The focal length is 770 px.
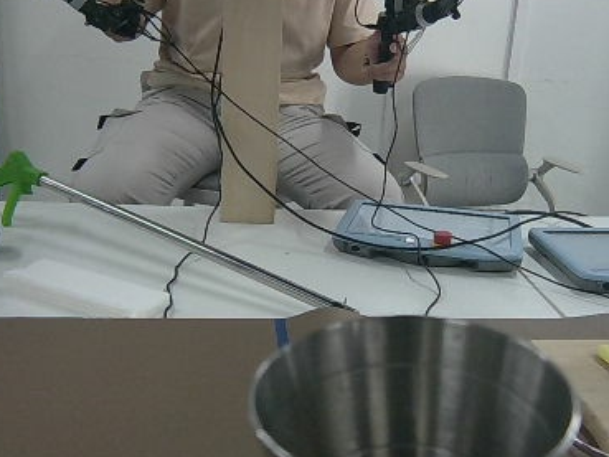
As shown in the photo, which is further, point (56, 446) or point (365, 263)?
point (365, 263)

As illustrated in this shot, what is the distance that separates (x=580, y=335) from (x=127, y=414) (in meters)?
0.41

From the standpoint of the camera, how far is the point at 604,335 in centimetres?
70.4

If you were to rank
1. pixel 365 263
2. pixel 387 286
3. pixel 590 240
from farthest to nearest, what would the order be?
pixel 590 240, pixel 365 263, pixel 387 286

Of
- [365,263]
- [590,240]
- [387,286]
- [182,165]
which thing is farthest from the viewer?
[182,165]

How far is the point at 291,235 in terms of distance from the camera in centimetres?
127.0

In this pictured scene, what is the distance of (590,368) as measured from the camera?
2.028 ft

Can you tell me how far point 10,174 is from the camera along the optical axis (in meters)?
1.21

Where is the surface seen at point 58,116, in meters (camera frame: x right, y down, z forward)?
(-0.791, -0.362, 2.527)

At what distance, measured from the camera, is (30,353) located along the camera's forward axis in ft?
2.08

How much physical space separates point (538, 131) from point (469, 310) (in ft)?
6.23

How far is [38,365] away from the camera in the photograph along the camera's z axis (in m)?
0.62

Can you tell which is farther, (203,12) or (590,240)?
(203,12)

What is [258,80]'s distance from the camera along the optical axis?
4.129 ft

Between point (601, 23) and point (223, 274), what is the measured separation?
6.831ft

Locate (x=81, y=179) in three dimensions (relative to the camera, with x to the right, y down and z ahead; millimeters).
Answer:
(-409, -91, 1439)

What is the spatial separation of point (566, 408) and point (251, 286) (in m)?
0.85

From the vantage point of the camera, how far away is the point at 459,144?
2.54m

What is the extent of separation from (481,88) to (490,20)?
0.859 ft

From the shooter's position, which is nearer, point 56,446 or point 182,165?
point 56,446

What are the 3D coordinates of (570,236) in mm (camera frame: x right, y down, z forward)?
(441, 14, 1251)

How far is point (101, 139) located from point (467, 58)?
151.7 centimetres

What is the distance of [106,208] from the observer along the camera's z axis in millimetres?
1134
